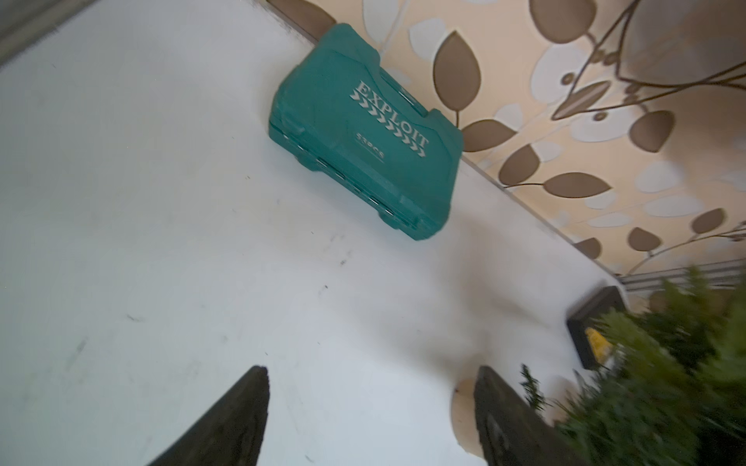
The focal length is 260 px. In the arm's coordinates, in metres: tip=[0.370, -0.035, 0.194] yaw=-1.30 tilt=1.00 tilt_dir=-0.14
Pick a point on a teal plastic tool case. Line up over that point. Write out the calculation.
Teal plastic tool case: pixel (353, 127)
Where the gripper would land: (266, 364)
Error right in the picture ≈ 0.045 m
Error up in the picture ≈ 0.230 m
Picture right, in the arm's axes = (cos(yaw), sin(yaw)) = (cos(-1.30), sin(-1.30)) = (0.267, -0.964)
Picture up, in the arm's axes = (-sin(yaw), cos(yaw)) = (0.964, 0.267)
Move = error right * picture right + error up * picture up = 0.045 * (0.267, -0.964) + 0.230 * (0.964, 0.267) = (0.234, 0.018) m
Target = tip + move = (0.370, -0.035) + (0.234, 0.018) = (0.604, -0.017) m
Length of the move = sqrt(0.234^2 + 0.018^2) = 0.235 m
Lined up before the move (within 0.02 m)? 0.235 >= 0.02, so no
